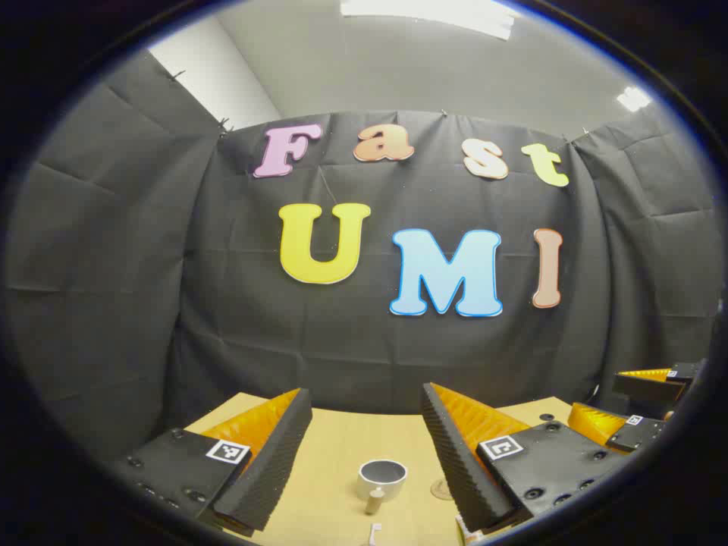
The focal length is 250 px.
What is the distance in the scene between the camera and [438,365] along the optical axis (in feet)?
2.019

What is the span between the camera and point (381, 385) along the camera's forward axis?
63.6cm

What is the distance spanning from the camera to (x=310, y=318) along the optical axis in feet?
2.166

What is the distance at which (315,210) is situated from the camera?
69.0 cm

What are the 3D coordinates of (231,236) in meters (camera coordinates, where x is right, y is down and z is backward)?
(-0.428, -0.136, -0.697)

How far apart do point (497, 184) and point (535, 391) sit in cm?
81.2

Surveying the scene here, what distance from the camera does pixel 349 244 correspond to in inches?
26.59

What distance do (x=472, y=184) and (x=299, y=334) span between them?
74.2 centimetres

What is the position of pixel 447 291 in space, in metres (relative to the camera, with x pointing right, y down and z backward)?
(0.227, 0.056, -0.628)

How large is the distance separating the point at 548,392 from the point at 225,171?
1517 millimetres

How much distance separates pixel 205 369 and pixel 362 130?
3.586 feet

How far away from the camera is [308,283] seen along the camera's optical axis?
673mm

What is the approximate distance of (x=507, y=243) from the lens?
0.635 meters

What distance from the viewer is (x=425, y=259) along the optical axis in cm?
63.9
